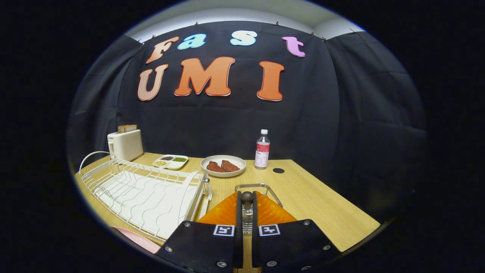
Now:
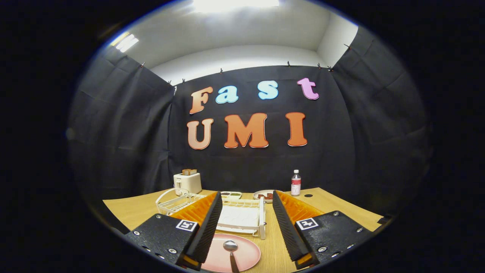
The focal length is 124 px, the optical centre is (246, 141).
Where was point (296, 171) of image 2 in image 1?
[264, 132]
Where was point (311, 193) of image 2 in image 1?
[282, 168]
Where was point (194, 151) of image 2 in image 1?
[143, 104]
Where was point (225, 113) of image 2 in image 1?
[184, 58]
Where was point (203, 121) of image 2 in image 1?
[156, 68]
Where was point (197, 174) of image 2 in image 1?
[136, 131]
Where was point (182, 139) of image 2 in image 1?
[133, 92]
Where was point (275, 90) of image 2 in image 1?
[252, 39]
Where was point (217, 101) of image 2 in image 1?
[179, 47]
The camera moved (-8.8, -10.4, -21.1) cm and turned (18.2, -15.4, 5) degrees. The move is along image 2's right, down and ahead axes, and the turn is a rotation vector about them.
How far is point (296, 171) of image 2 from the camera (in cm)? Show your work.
Same point in image 1: (264, 132)
Lens distortion: too large to triangulate
Estimated depth ~ 66.4 cm
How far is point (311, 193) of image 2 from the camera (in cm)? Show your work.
Same point in image 1: (282, 168)
Lens distortion: too large to triangulate
Estimated depth ~ 61.2 cm
